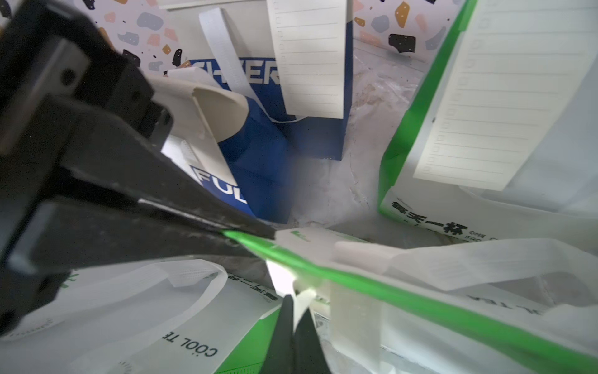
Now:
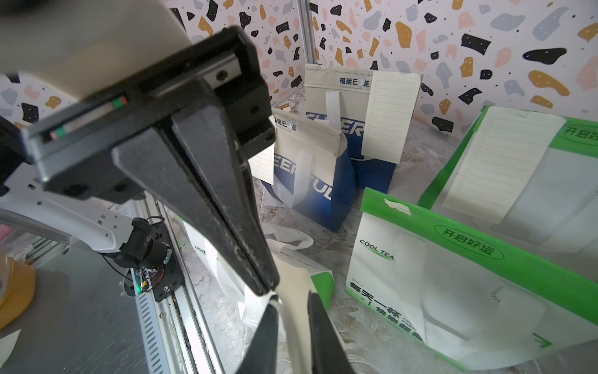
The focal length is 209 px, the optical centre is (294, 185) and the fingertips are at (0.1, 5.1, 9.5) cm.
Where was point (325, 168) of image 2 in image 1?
[212, 157]
